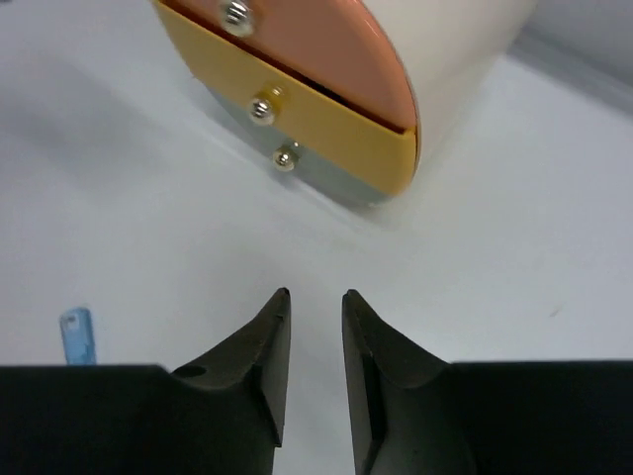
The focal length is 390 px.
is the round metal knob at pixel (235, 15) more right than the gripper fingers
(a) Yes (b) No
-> b
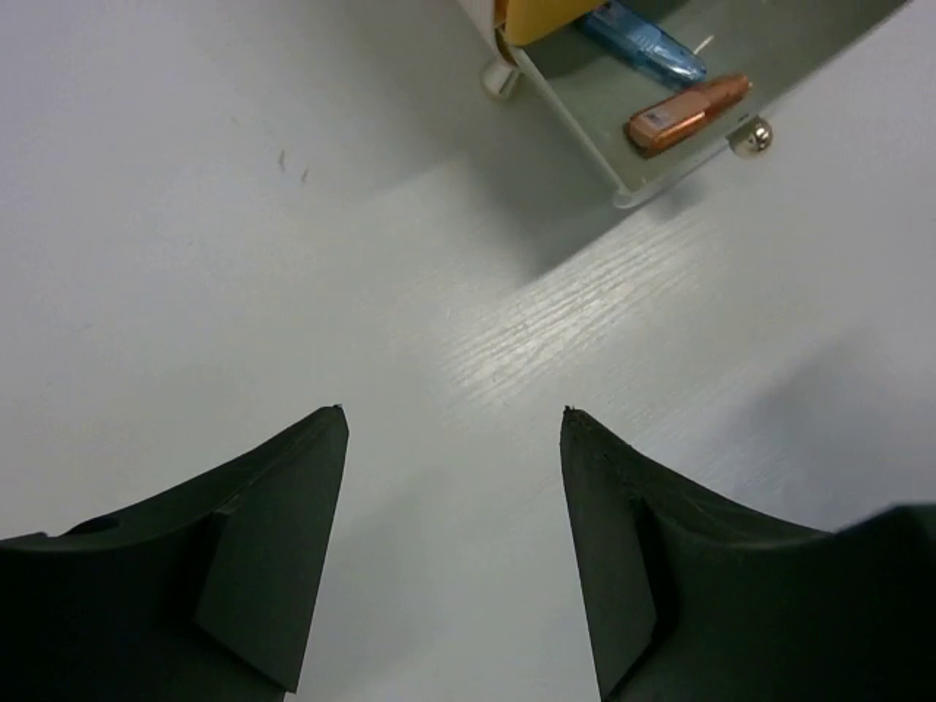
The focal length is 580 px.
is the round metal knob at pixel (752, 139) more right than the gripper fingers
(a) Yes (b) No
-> a
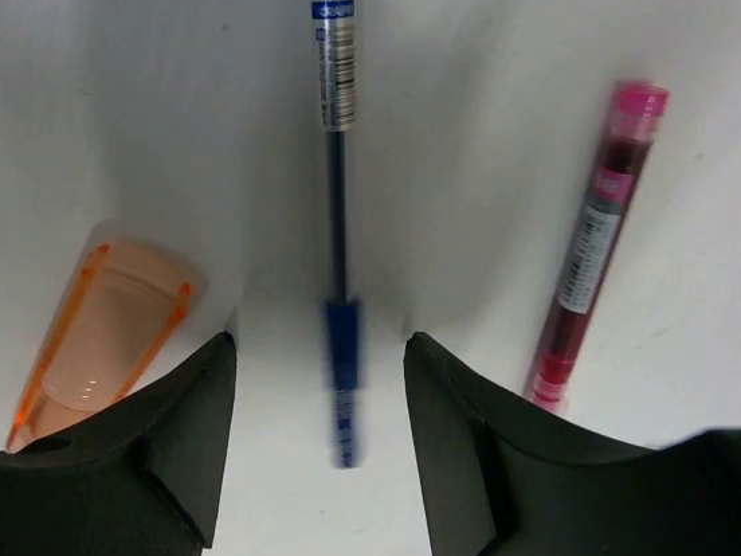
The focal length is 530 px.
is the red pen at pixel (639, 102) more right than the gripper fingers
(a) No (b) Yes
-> b
